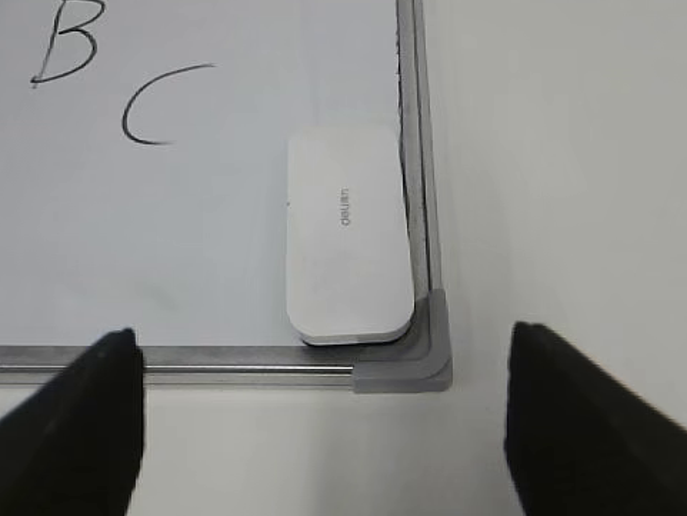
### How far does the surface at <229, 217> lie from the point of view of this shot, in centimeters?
39.1 cm

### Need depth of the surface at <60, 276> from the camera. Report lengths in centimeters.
37.6 cm

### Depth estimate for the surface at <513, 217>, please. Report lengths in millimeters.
386 mm

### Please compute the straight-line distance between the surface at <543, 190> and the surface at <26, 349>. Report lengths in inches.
11.3 in

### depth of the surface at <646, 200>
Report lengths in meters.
0.387 m

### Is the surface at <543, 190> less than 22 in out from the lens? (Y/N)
Y

